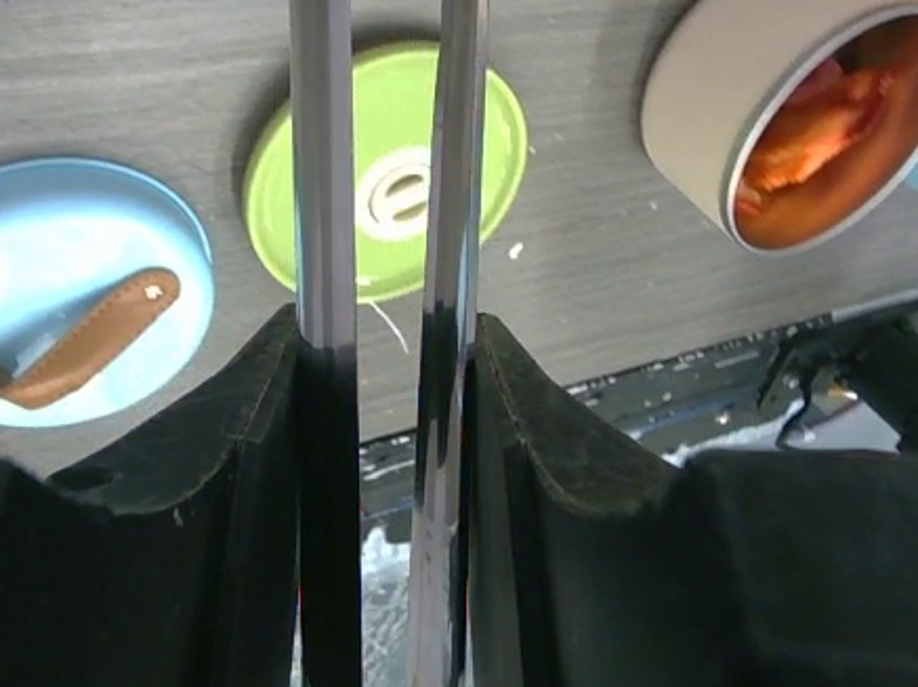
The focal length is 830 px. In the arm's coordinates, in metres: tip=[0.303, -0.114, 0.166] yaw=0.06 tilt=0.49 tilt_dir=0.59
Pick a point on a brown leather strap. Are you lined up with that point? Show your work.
Brown leather strap: at (148, 293)
Spot straight below the gripper: (186, 19)
Offset right in the image ≈ -0.029 m
Offset up in the image ≈ -0.087 m
Image right, in the arm's axes = (cos(yaw), sin(yaw)) = (cos(0.06), sin(0.06)) = (0.998, 0.060)
Image up, in the arm's axes = (-sin(yaw), cos(yaw)) = (-0.060, 0.998)
Move = offset right * image right + offset up * image up = -0.029 * (0.998, 0.060) + (-0.087) * (-0.060, 0.998) = (-0.024, -0.089) m
Goal = tip + move = (0.303, -0.114) + (-0.024, -0.089) = (0.279, -0.203) m
Length of the move = sqrt((-0.024)^2 + (-0.089)^2) = 0.092 m
Lined up (within 0.02 m)? 0.092 >= 0.02, so no
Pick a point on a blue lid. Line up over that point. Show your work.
Blue lid: at (11, 255)
Spot straight below the gripper: (186, 19)
Offset right in the image ≈ -0.068 m
Offset up in the image ≈ -0.060 m
Image right, in the arm's axes = (cos(yaw), sin(yaw)) = (cos(0.06), sin(0.06)) = (0.998, 0.060)
Image up, in the arm's axes = (-sin(yaw), cos(yaw)) = (-0.060, 0.998)
Move = offset right * image right + offset up * image up = -0.068 * (0.998, 0.060) + (-0.060) * (-0.060, 0.998) = (-0.064, -0.064) m
Goal = tip + move = (0.303, -0.114) + (-0.064, -0.064) = (0.239, -0.178) m
Length of the move = sqrt((-0.064)^2 + (-0.064)^2) = 0.091 m
Lined up before moving (within 0.02 m)? 0.091 >= 0.02, so no
